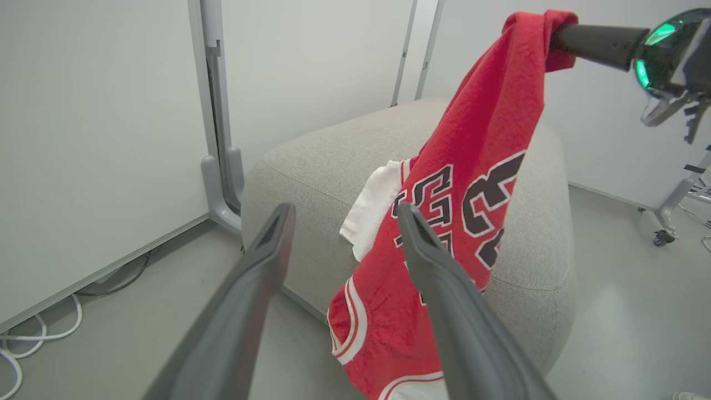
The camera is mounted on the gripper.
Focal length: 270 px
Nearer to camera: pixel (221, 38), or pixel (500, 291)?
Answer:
Pixel (500, 291)
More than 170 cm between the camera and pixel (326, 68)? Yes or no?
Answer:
No
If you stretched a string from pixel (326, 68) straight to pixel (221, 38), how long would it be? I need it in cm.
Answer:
About 39.9 cm
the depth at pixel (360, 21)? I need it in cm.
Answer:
About 98.1 cm
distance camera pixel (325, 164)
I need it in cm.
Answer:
About 46.1 cm
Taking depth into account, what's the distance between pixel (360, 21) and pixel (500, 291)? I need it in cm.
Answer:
About 100.5 cm
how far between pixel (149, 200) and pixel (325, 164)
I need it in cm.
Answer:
About 42.0 cm
